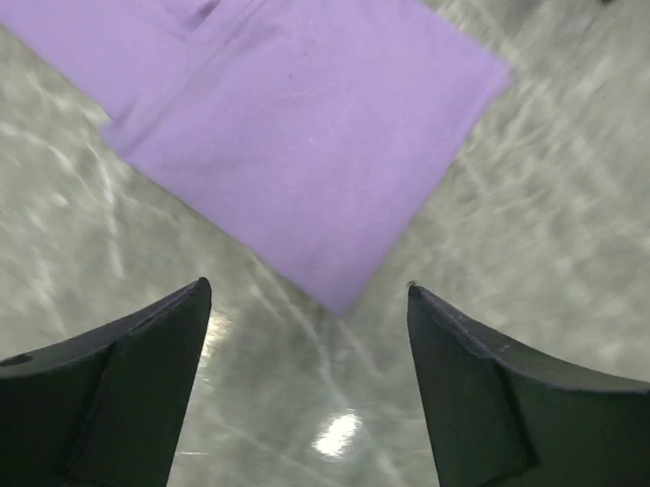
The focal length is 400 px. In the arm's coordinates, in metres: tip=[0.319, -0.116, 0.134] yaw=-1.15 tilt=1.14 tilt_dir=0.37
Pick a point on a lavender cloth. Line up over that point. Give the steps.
Lavender cloth: pixel (306, 122)
Going straight down, the gripper lands at: (293, 318)
Error right in the picture ≈ 0.004 m
Error up in the picture ≈ 0.147 m
Picture right, in the arm's axes = (cos(yaw), sin(yaw)) = (cos(-1.15), sin(-1.15)) = (0.408, -0.913)
Picture up, in the arm's axes = (-sin(yaw), cos(yaw)) = (0.913, 0.408)
Move = error right × picture right + error up × picture up = 0.004 × (0.408, -0.913) + 0.147 × (0.913, 0.408) = (0.136, 0.056) m
Goal = tip + move = (0.319, -0.116) + (0.136, 0.056) = (0.455, -0.060) m
Length of the move = √(0.136² + 0.056²) = 0.147 m
Lined up before moving (within 0.02 m)? 0.147 ≥ 0.02, so no
